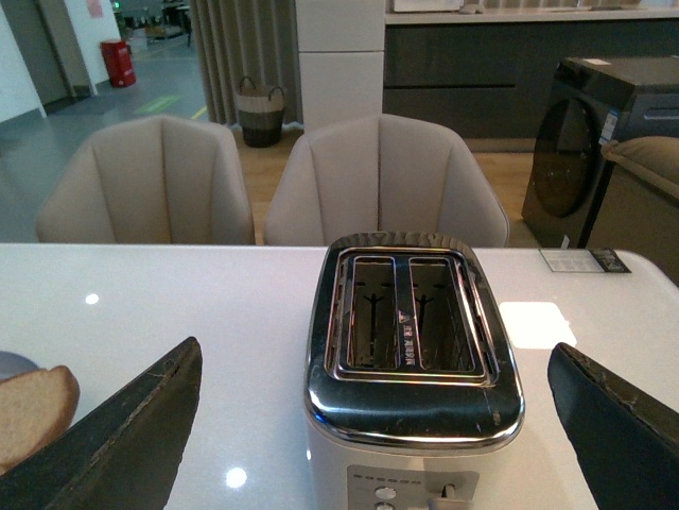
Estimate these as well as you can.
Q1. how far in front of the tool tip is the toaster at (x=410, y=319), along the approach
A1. 19.1 cm

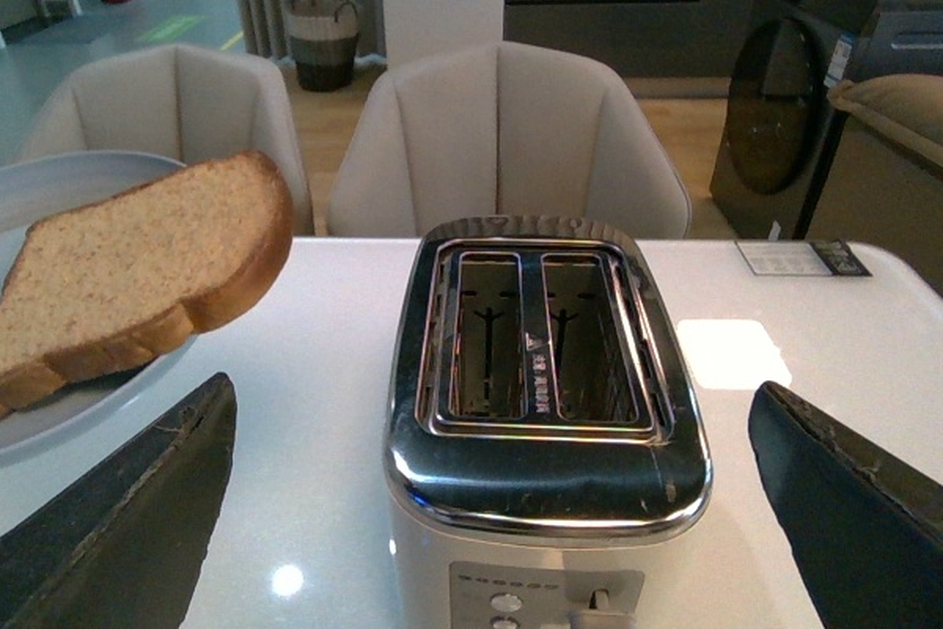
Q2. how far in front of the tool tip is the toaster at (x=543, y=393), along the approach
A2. 15.5 cm

